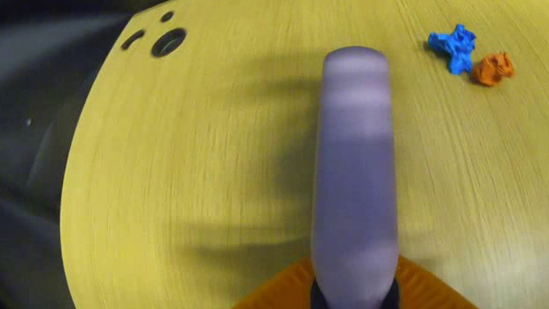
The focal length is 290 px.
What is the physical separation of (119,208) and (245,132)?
6.38 inches

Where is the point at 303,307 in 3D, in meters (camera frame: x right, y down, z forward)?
(0.007, 0.068, 0.095)

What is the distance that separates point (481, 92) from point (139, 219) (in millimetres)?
323

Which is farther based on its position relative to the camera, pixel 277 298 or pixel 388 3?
pixel 388 3

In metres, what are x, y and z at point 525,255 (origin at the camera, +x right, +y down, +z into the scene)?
(0.160, 0.087, 0.121)

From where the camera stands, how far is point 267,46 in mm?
261

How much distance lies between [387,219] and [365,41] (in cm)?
19.3

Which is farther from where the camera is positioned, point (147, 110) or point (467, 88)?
point (147, 110)

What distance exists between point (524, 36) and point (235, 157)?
0.308 m

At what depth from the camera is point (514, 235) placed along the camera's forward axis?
0.427ft

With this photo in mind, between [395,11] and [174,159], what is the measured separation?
0.879 ft

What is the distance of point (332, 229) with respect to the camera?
0.107m

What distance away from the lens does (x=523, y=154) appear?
144 mm

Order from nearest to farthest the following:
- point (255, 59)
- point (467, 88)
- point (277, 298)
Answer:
point (277, 298), point (467, 88), point (255, 59)

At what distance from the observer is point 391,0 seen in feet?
0.777

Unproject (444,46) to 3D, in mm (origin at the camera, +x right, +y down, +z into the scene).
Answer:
(139, -104, 189)

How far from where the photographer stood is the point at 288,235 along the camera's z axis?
0.187 meters

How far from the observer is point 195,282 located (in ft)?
0.651

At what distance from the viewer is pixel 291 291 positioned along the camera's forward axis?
107mm

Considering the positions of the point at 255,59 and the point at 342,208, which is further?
the point at 255,59

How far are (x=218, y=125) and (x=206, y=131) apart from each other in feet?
0.043

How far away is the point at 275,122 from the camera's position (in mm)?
223

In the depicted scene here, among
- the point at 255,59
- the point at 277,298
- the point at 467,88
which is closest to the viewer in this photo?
the point at 277,298
